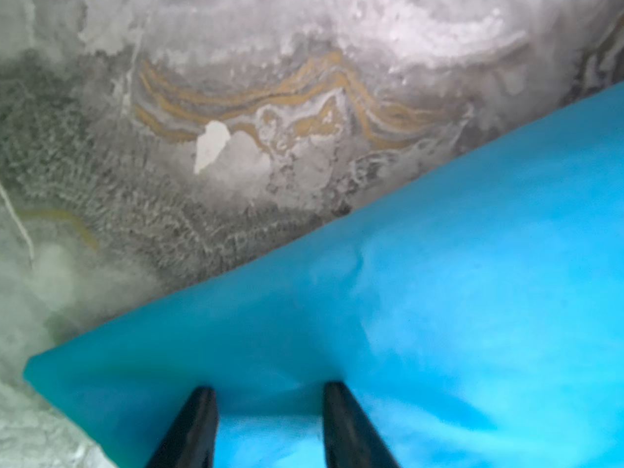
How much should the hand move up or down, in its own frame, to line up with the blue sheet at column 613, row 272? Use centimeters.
3.5 centimeters up
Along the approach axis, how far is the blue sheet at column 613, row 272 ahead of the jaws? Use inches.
Approx. 0.3 inches
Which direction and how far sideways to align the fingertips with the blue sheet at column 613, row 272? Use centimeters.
9.0 centimeters to the right
